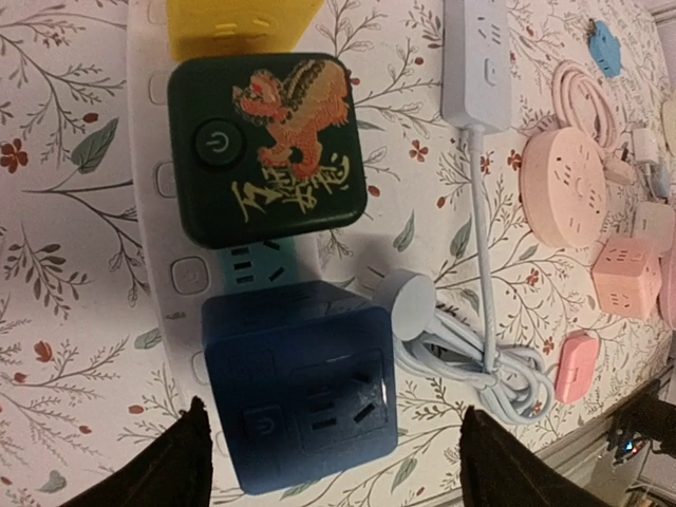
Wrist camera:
Your fingertips get to the long white power strip if you move the hand 7cm left, 3cm up and 6cm forward.
Your fingertips get to the yellow cube adapter at pixel <243, 27> if you move the hand 4cm left, 11cm up and 8cm forward.
Your fingertips get to the blue cube plug adapter at pixel <301, 395> if you move the hand 1cm left, 0cm up and 1cm forward.
